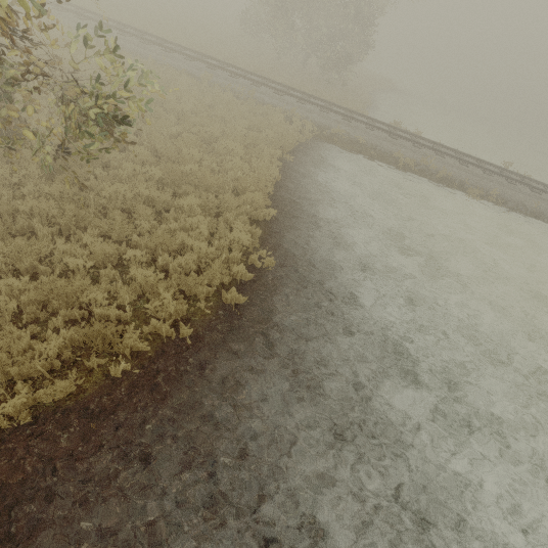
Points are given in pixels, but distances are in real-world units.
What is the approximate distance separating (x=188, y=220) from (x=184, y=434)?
4903 millimetres

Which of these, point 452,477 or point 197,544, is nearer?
point 197,544

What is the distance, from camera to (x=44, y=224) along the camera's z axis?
23.7 feet

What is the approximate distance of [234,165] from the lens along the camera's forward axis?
11.4m

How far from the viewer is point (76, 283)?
19.2 feet

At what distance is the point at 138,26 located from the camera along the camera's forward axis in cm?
2337

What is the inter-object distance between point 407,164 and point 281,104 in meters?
7.52

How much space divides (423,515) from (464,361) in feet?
13.0

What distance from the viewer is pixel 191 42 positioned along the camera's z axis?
23938 millimetres

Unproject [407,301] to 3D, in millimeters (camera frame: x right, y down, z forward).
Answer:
(3704, 738, 8961)

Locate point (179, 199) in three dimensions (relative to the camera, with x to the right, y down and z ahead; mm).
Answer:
(-2442, -1937, 8528)

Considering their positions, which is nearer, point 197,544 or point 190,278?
point 197,544

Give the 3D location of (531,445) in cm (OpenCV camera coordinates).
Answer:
(529, 351, 665)

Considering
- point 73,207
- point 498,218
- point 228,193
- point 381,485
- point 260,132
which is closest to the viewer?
point 381,485

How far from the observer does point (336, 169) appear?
14.6 meters

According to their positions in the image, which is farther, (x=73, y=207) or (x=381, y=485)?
(x=73, y=207)

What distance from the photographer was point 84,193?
8.21m

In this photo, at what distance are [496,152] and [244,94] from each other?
2387cm

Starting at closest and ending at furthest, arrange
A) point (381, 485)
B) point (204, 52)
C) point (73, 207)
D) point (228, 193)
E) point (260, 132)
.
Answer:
point (381, 485) < point (73, 207) < point (228, 193) < point (260, 132) < point (204, 52)

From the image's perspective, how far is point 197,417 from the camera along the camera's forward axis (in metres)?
5.26

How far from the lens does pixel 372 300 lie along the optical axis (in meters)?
8.55
